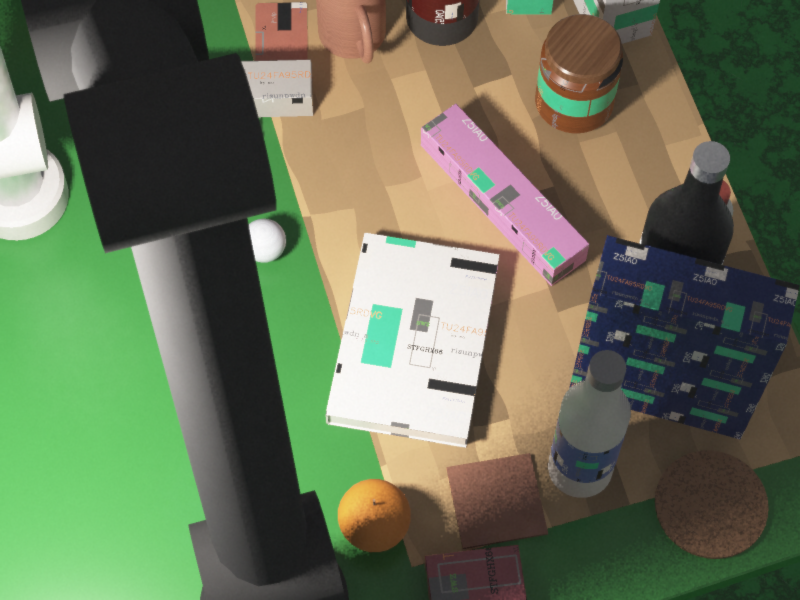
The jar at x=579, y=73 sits 6 ft from the camera.
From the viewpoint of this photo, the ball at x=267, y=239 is 6 ft away.
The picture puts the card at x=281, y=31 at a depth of 6 ft.
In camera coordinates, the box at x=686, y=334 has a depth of 5 ft.
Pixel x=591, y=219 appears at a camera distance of 6 ft.
